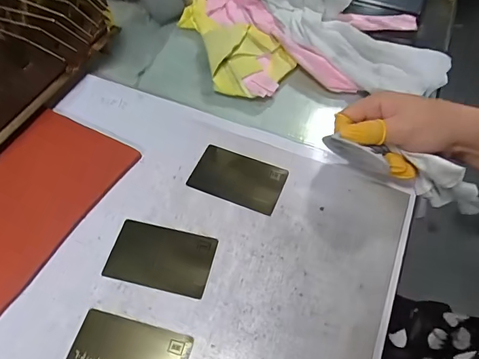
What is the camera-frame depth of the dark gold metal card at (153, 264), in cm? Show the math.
Edge pixels: (113, 246), (210, 270)
Real span parallel to the image plane ≈ 8.3 cm
Span in the image = sqrt((210 - 113)^2 + (270 - 246)^2) = 100 px
Focal length ≈ 400 px
Depth = focal length * real span / span in the image = 400 * 8.3 / 100 = 33.2 cm
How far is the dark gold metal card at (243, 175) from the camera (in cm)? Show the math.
Edge pixels: (197, 163), (280, 194)
Real span parallel to the image plane ≈ 8.4 cm
Span in the image = sqrt((280 - 197)^2 + (194 - 163)^2) = 89 px
Depth = focal length * real span / span in the image = 400 * 8.4 / 89 = 37.8 cm
